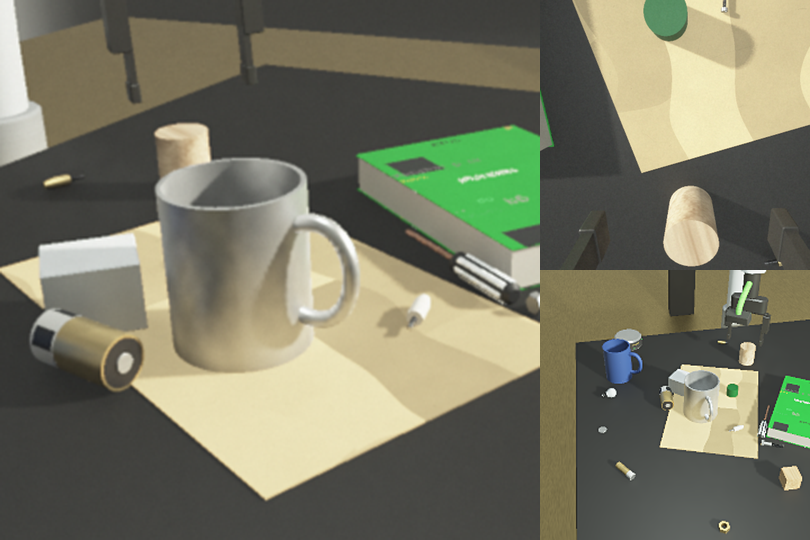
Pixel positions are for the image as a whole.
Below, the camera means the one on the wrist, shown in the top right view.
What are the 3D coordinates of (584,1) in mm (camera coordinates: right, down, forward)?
(-73, -108, 178)

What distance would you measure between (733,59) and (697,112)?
5.4 centimetres

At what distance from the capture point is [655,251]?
0.791 ft

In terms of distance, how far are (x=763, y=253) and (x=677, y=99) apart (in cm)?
19.0

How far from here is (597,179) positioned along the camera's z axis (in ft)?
0.726

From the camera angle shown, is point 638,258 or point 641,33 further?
point 638,258

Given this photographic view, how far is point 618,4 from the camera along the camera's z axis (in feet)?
0.579

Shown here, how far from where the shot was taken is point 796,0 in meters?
0.166

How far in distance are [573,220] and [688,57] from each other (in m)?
0.205

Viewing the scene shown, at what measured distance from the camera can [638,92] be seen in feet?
0.637

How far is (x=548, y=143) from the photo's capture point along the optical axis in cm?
20.8

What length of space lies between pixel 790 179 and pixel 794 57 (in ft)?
0.371

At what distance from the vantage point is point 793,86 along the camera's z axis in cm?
18.4

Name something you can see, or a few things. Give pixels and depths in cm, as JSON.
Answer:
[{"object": "cylinder", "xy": [690, 227], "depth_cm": 16.7}, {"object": "cap", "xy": [666, 18], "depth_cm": 15.3}]

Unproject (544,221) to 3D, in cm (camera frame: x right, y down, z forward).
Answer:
(-14.1, 9.3, 23.9)

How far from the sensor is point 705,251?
0.172 m
